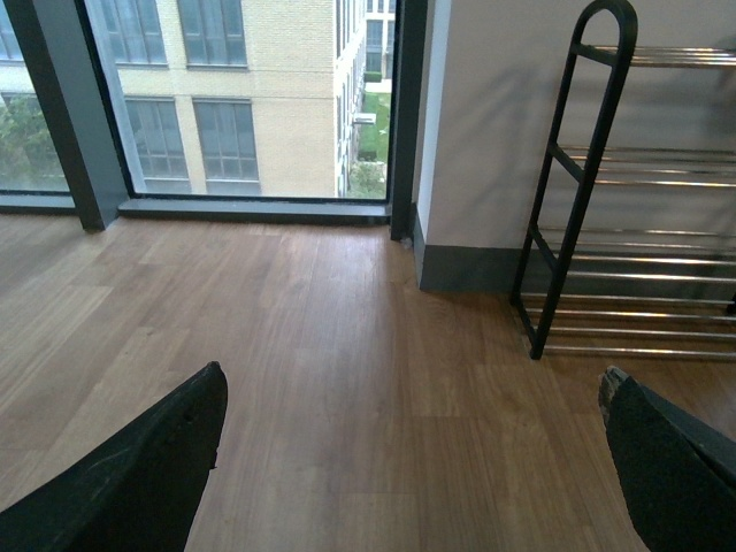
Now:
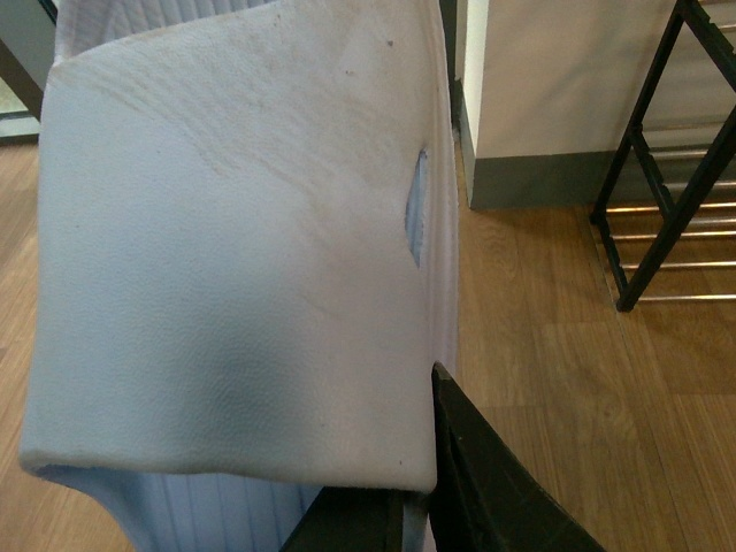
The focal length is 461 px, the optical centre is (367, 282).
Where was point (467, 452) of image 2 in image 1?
on the gripper
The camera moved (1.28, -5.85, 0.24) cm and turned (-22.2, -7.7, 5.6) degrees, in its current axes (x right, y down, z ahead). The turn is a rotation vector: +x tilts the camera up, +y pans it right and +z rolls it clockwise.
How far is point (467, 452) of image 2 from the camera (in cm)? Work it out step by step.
In image 1: it moves with the camera, so can't triangulate
Depth by eye ≈ 6.9 cm
